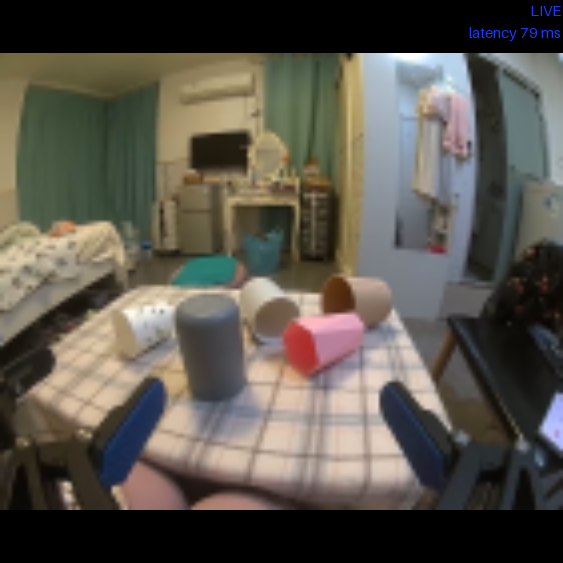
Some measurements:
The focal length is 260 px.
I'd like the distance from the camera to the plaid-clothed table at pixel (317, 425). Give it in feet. Roughly 0.7 feet.
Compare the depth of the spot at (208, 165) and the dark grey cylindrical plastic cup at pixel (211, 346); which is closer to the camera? The dark grey cylindrical plastic cup at pixel (211, 346).
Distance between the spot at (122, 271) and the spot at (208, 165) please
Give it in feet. Roughly 5.7 feet.
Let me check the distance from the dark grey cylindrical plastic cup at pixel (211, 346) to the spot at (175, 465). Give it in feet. Roughly 0.4 feet.
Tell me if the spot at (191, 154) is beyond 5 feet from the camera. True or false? True.
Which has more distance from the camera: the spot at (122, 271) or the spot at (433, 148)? The spot at (122, 271).
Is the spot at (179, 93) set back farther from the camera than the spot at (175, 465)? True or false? True.
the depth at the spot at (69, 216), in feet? Roughly 7.8 feet.
